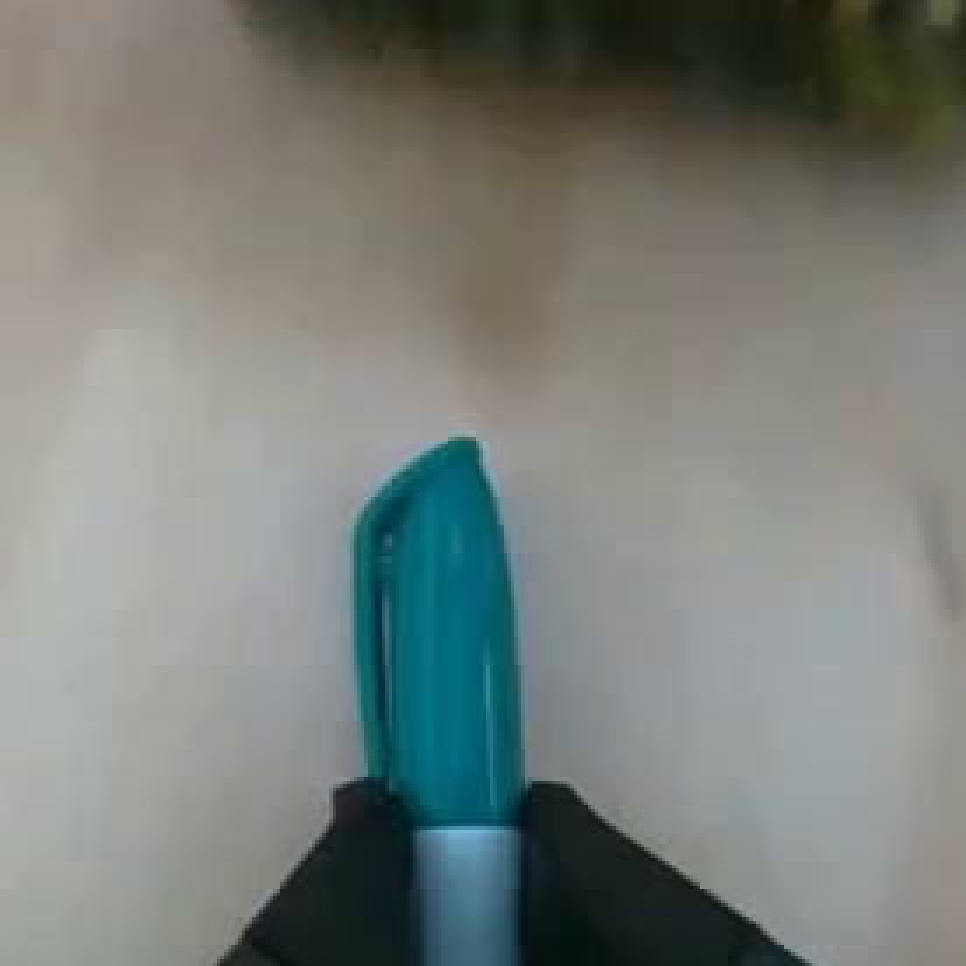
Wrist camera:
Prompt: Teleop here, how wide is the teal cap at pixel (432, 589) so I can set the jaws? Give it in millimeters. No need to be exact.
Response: A grasp on the teal cap at pixel (432, 589) requires a jaw opening of about 15 millimetres.

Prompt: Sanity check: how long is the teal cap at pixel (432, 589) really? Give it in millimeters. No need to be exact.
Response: End to end, the teal cap at pixel (432, 589) spans about 33 millimetres.

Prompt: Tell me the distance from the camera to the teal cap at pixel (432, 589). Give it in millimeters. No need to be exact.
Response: From the viewpoint of this photo, the teal cap at pixel (432, 589) is 101 millimetres away.

